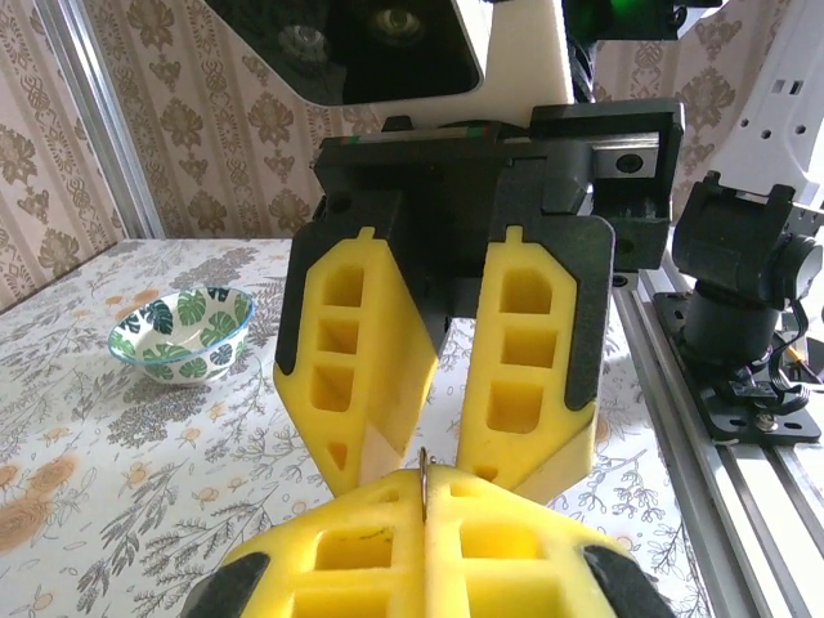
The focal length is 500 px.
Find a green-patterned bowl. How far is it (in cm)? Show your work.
Position in the image: (180, 335)
Edges: (110, 335), (245, 335)
Span in the image = 245 - 110 = 135 px
Real span ≈ 11.8 cm
Distance from the camera = focal length * real span / span in the image = 500 * 11.8 / 135 = 43.7 cm
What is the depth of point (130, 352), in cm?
43.4
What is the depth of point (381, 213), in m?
0.124
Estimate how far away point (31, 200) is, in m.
0.642
